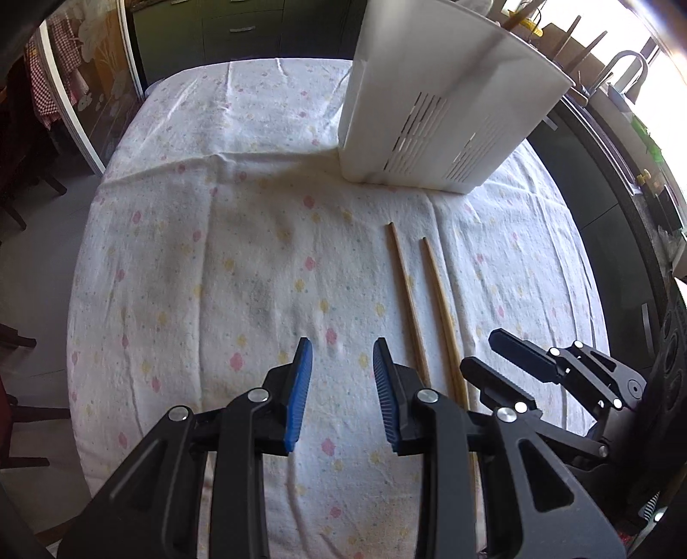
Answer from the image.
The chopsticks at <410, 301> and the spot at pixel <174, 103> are 33 cm apart.
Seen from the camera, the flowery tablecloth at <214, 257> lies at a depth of 16 cm.
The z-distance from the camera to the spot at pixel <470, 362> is 14 cm.
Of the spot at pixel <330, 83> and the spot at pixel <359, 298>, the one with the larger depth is the spot at pixel <330, 83>.
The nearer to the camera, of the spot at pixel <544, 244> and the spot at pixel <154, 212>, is the spot at pixel <154, 212>.
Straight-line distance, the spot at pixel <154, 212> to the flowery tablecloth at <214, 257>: 7 cm.
